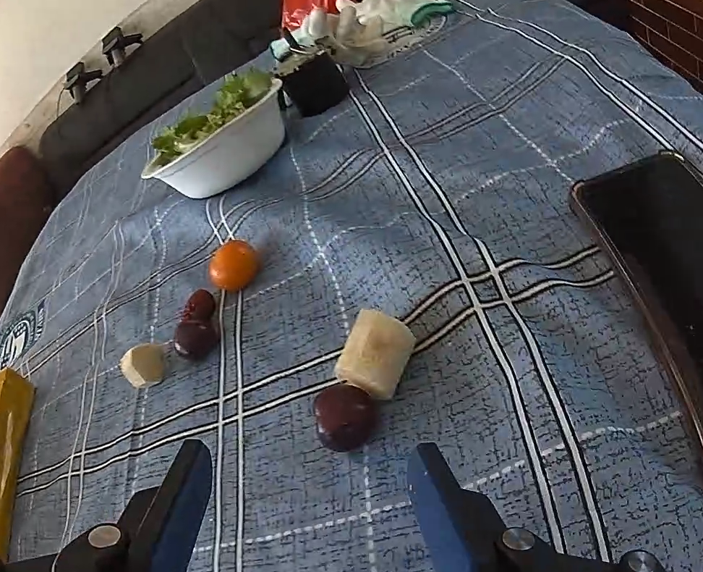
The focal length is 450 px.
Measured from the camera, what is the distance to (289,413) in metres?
0.219

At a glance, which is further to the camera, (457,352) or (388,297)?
(388,297)

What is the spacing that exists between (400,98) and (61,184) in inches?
67.05

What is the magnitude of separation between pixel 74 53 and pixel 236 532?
6.345ft

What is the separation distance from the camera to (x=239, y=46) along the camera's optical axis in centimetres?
128.8

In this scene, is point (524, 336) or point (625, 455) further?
point (524, 336)

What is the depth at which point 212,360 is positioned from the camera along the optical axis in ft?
0.884

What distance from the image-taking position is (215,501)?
204 mm

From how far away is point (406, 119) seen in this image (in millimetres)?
324

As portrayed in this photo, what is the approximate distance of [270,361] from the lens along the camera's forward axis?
0.247m

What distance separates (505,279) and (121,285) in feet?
1.169

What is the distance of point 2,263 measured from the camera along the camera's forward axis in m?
1.296

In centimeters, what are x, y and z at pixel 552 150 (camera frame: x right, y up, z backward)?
(12.2, 8.3, -24.0)

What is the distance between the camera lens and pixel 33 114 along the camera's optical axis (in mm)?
1507

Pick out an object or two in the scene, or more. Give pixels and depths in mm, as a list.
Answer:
- dark plum (346, 418): 181 mm
- checked blue tablecloth (458, 212): 246 mm

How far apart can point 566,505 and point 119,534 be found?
0.138 metres

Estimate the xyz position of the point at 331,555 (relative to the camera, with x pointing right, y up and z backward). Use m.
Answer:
(-0.006, -0.111, -0.159)

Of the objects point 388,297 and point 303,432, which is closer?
point 303,432
